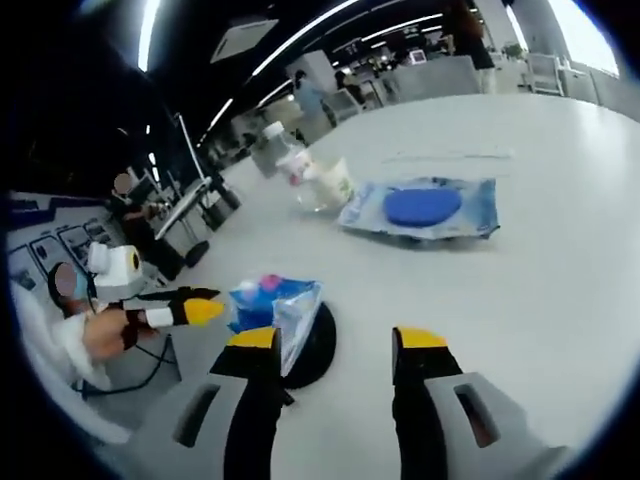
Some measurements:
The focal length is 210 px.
From the lens, the spot at (363, 98) is about 260.6 cm away.
Of the spot at (306, 94) and the spot at (451, 74), the more distant from the viewpoint is the spot at (306, 94).
From the camera's viewpoint, the closer of the spot at (376, 95) and the spot at (174, 294) is the spot at (174, 294).
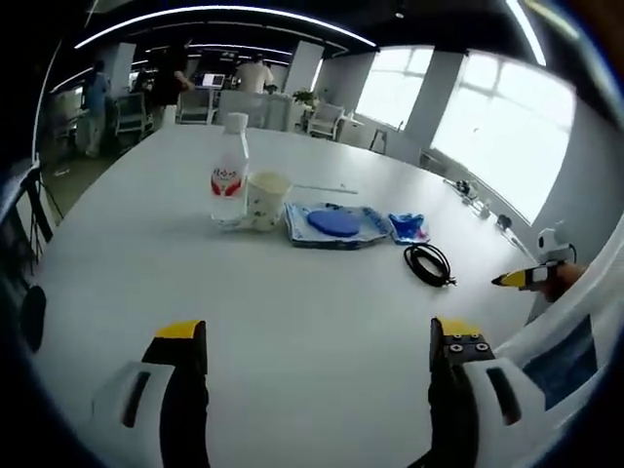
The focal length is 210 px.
From the lens, the spot at (167, 176) is about 37.2 cm away.
Of the spot at (446, 322) and the spot at (389, 274), the more distant from the viewpoint is the spot at (389, 274).
From the camera's viewpoint, the closer of the spot at (228, 135) and the spot at (331, 95) is the spot at (228, 135).
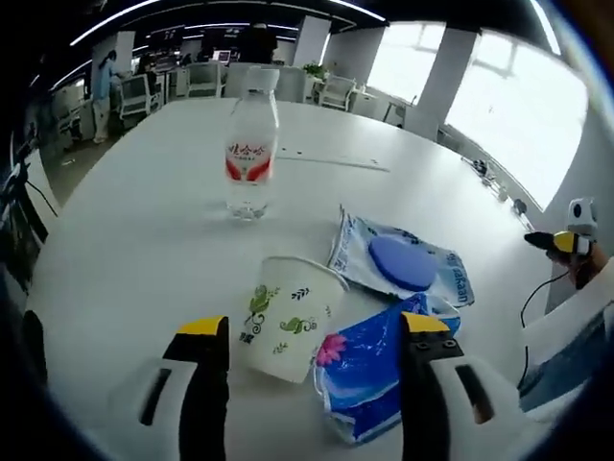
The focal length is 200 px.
From the lens, the spot at (386, 185) is about 40.5 cm away.
Of the spot at (371, 60) and the spot at (322, 305), the more distant from the viewpoint is the spot at (371, 60).
From the camera's viewpoint, the closer of the spot at (245, 265) and the spot at (414, 80) is the spot at (245, 265).
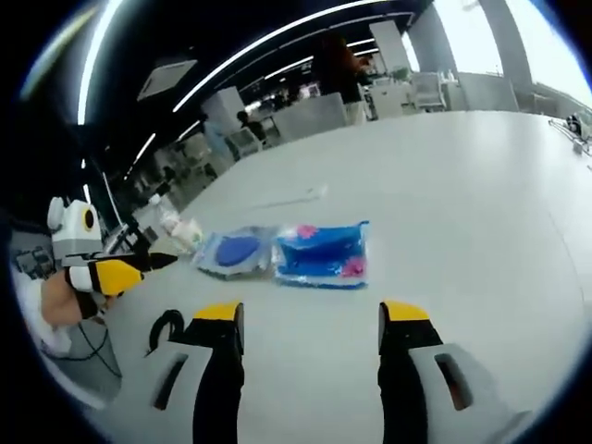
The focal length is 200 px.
From the lens, the spot at (230, 188) is about 74.7 cm away.
Of the spot at (252, 129) and the spot at (212, 127), the more distant from the viewpoint is the spot at (212, 127).
From the camera's viewpoint, the closer of the spot at (469, 157) and the spot at (148, 196) is the spot at (469, 157).
